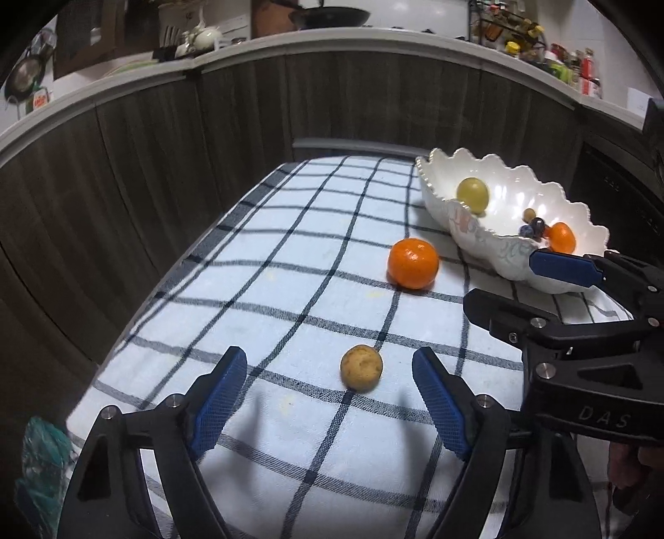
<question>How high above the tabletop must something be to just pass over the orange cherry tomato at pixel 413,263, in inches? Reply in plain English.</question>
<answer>The top of the orange cherry tomato at pixel 413,263 is 1.2 inches above the tabletop.</answer>
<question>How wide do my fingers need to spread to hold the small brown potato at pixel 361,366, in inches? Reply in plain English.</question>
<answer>Width-wise, the small brown potato at pixel 361,366 comes in at 1.0 inches.</answer>
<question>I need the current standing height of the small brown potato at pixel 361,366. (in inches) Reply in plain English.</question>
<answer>The small brown potato at pixel 361,366 stands 0.8 inches high.</answer>
